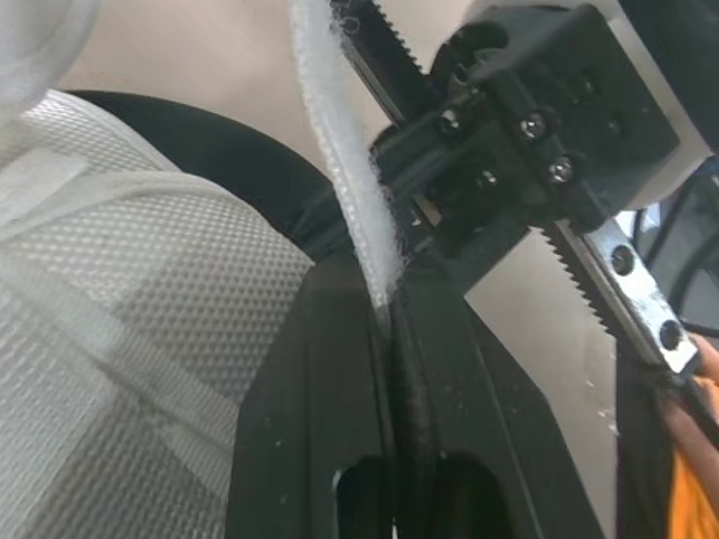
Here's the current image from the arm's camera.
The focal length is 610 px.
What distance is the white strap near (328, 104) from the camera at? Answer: 8.1 centimeters
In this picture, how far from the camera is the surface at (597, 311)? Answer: 13.4 centimeters
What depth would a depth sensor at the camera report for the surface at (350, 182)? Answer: 8.2 centimeters
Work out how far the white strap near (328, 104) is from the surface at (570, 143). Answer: 5.5 centimeters
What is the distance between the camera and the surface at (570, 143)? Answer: 11.5 centimeters
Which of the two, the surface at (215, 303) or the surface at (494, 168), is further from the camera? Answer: the surface at (494, 168)
